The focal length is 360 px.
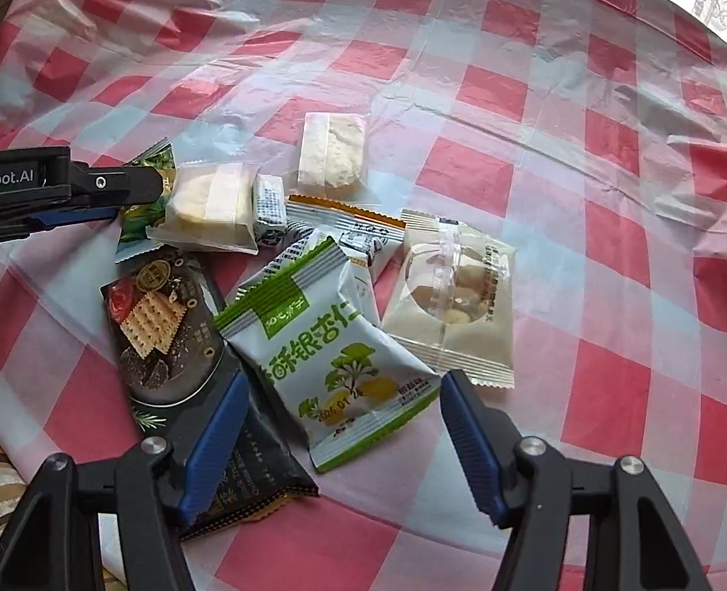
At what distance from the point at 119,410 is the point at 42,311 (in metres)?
0.088

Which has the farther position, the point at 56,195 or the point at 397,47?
the point at 397,47

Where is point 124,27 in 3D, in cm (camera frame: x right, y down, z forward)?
(-26.5, -29.9, 25.3)

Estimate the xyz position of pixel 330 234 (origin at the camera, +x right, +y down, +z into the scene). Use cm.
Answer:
(-1.4, -2.7, 15.7)

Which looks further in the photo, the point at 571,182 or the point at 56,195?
the point at 571,182

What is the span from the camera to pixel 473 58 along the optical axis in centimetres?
26.4

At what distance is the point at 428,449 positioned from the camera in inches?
5.33

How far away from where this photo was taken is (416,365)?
12.8 centimetres

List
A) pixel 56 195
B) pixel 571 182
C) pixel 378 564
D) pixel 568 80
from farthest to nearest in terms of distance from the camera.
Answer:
pixel 568 80, pixel 571 182, pixel 378 564, pixel 56 195

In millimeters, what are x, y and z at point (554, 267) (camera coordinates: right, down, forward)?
(107, -14, 182)

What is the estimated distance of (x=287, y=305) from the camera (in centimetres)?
13.4

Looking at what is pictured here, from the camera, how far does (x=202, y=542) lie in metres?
0.110

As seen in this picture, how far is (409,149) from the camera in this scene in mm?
218

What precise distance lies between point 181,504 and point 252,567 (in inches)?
3.30

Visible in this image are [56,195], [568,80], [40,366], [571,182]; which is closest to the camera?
[56,195]

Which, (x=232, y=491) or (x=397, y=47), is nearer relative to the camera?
(x=232, y=491)

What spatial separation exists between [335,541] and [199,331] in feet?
0.330

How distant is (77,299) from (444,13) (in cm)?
39.0

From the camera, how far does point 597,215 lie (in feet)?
0.669

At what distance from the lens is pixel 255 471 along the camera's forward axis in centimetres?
11.4

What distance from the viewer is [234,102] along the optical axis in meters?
0.237

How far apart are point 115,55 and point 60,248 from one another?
0.891 feet

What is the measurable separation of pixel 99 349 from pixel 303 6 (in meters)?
0.384
